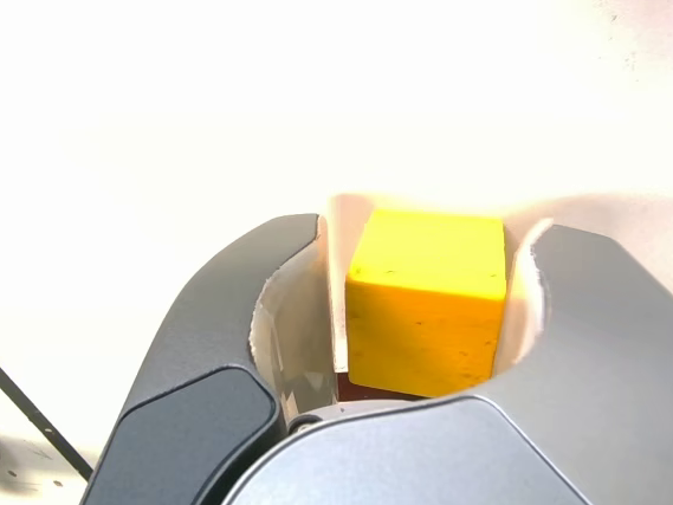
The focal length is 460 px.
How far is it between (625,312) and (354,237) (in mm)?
97

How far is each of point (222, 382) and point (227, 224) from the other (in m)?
0.110

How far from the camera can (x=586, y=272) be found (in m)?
0.084

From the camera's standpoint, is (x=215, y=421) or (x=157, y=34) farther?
(x=157, y=34)

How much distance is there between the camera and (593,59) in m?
0.116

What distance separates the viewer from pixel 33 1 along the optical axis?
14.8 centimetres

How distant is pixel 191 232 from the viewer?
0.181 metres

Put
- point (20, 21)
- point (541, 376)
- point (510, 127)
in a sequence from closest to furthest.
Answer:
point (541, 376) < point (510, 127) < point (20, 21)

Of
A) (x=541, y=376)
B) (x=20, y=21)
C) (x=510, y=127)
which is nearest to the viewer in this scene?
(x=541, y=376)

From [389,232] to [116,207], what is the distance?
0.116 meters

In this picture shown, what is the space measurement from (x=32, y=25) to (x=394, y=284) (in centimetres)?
14.9

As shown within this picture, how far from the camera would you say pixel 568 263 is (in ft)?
0.284

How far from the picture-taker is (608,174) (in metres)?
0.129

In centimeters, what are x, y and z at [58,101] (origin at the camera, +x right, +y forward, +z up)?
(-10.2, 16.6, 5.5)

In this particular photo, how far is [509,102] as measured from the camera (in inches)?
4.98

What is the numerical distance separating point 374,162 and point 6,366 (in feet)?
0.894

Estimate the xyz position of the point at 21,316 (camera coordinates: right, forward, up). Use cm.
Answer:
(-17.1, 24.4, -3.5)

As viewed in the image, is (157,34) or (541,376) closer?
(541,376)

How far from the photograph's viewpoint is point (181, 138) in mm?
160

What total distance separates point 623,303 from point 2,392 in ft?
1.174

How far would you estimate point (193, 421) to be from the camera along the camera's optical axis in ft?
0.215

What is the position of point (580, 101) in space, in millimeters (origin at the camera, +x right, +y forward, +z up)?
(63, 122, 39)
